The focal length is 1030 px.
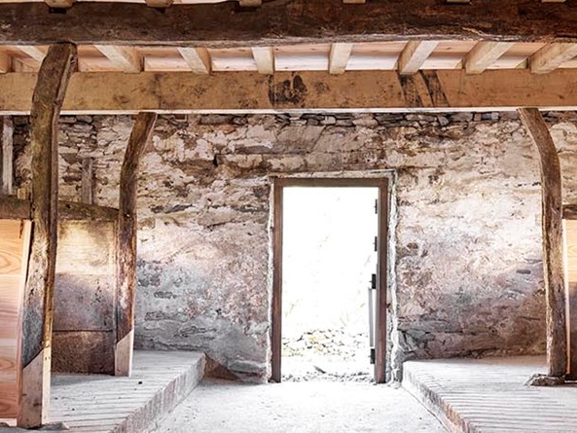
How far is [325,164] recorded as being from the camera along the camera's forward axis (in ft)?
23.3

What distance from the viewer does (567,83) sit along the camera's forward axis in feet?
18.2

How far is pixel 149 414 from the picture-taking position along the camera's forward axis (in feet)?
16.9

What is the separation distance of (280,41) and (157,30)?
0.47 meters

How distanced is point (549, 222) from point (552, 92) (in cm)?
71

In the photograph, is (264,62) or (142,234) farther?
(142,234)

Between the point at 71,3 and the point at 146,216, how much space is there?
344cm

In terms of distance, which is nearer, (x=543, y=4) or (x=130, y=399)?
(x=543, y=4)

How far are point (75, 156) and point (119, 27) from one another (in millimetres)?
3376

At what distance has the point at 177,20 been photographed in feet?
12.9

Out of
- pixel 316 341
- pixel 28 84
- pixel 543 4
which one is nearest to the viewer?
pixel 543 4

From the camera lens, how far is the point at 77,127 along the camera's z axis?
715 cm

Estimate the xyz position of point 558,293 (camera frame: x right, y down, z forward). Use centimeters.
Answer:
(145, 41, 545)

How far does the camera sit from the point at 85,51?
526 cm

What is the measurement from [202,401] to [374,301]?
1.65m

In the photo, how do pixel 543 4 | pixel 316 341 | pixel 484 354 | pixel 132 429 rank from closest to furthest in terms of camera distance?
pixel 543 4, pixel 132 429, pixel 484 354, pixel 316 341

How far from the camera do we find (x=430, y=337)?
7148 millimetres

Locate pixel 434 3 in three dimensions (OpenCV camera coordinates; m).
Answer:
(0.54, -0.79, 3.80)

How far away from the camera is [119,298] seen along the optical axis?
231 inches

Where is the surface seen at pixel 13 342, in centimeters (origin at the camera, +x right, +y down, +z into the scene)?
(-98, 45, 372)

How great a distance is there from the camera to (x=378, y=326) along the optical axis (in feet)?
23.8

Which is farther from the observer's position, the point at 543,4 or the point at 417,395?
the point at 417,395

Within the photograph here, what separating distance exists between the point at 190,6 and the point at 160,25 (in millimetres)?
137
